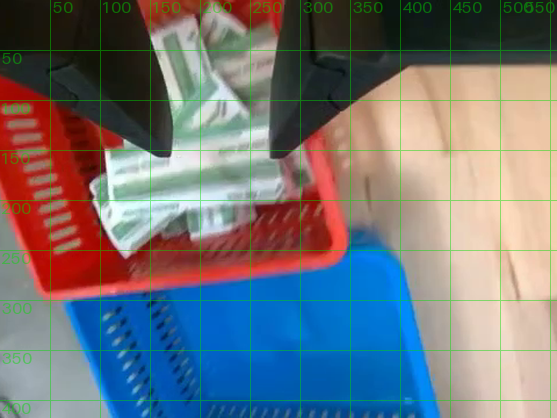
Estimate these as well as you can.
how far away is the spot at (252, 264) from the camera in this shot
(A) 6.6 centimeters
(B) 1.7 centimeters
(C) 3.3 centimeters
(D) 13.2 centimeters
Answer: D
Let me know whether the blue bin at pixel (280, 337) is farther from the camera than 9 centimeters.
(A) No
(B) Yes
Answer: B
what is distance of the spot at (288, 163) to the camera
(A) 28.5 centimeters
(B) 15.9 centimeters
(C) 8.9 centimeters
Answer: B
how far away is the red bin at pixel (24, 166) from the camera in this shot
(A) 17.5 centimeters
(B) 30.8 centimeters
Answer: A
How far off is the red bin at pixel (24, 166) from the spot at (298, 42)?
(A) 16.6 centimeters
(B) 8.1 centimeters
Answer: A
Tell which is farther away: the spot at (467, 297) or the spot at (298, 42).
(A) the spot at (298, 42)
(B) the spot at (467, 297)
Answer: B
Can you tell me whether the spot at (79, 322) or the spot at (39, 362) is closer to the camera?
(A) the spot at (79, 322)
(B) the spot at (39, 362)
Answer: A
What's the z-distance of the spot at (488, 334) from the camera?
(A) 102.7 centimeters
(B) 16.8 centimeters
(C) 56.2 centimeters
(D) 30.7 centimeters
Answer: B
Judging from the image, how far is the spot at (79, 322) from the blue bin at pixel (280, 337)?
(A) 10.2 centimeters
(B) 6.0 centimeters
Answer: A
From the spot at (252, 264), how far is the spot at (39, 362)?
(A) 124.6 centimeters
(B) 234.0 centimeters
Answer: B
